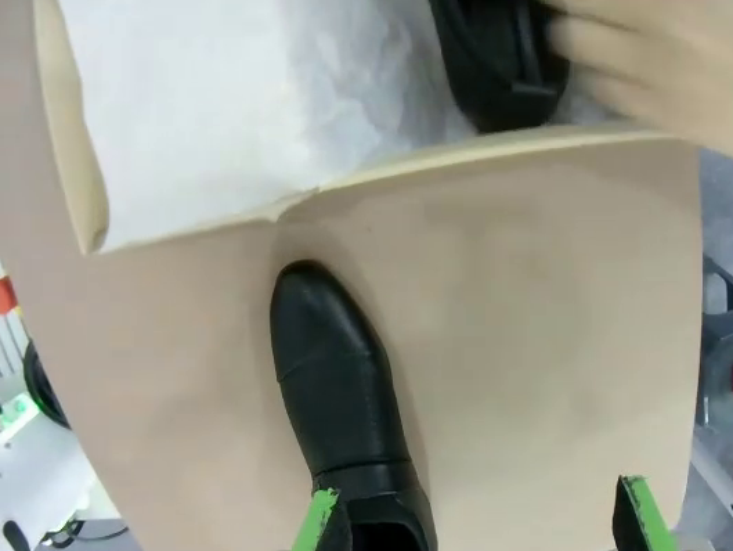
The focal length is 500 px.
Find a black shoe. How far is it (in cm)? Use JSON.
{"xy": [332, 363], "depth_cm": 33.1}
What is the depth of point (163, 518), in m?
0.441
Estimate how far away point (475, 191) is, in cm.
33.9
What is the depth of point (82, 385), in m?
0.377
